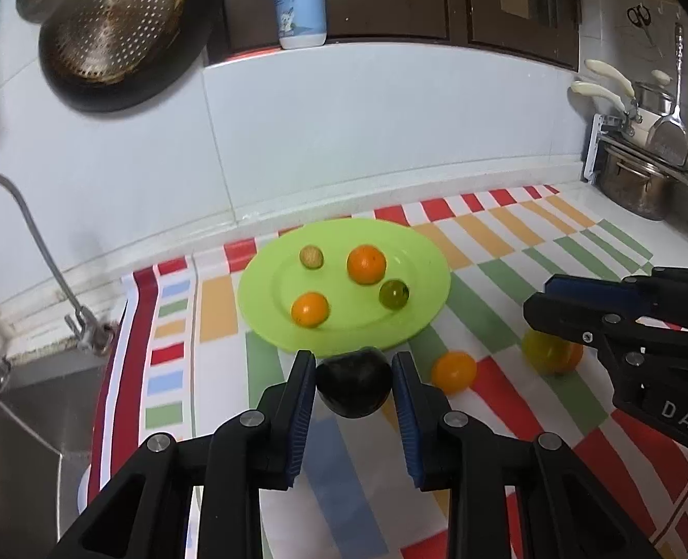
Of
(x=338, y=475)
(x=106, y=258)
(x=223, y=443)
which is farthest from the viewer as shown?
(x=106, y=258)

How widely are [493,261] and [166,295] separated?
405 mm

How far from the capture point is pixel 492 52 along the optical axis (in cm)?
35.3

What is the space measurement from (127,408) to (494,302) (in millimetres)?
377

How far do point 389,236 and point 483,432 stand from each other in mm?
324

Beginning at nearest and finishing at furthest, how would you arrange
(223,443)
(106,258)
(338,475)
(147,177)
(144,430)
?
1. (223,443)
2. (338,475)
3. (144,430)
4. (147,177)
5. (106,258)

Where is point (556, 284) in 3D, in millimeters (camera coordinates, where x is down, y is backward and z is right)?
(3, -140, 112)

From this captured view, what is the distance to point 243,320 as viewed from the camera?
31.1 cm

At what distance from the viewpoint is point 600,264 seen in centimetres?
32.2

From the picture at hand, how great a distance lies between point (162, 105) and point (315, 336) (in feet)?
1.004

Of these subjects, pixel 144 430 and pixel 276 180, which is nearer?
pixel 144 430

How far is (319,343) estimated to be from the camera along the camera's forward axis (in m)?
0.262

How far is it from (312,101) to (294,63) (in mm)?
54

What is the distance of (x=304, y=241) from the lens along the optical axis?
387 millimetres

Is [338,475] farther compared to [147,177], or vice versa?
[147,177]

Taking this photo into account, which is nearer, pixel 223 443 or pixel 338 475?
pixel 223 443

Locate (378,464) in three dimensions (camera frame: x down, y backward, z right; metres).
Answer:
(0.126, -0.188, 0.022)

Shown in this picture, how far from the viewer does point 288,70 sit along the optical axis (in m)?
0.303

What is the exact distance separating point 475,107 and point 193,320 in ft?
1.584

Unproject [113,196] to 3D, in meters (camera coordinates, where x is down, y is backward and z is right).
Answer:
(-0.103, -0.310, -0.290)

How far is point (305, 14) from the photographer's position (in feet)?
0.888

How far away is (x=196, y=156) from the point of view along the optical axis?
0.328m

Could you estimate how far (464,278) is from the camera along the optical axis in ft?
1.078
